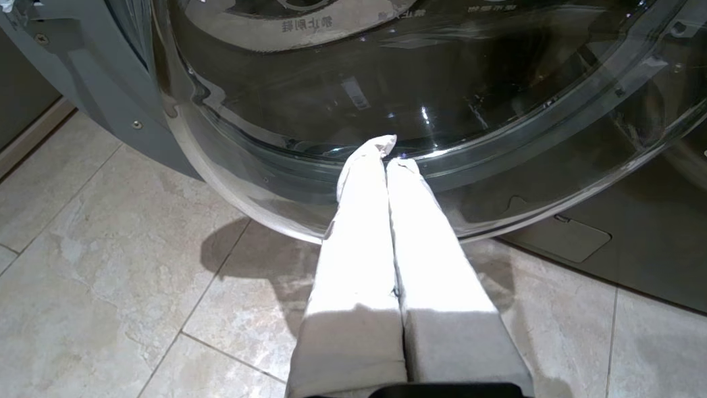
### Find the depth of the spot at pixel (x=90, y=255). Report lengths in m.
Approximately 0.823 m.

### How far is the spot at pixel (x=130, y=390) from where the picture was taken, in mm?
The spot at pixel (x=130, y=390) sits about 701 mm away.

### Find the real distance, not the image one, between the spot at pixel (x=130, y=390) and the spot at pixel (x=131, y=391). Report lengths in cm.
0.2 cm

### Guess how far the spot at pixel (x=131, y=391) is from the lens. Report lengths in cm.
Approximately 70.0 cm.

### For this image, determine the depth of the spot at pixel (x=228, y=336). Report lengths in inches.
29.7 in, roughly.

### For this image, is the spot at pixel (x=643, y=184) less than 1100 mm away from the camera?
Yes.

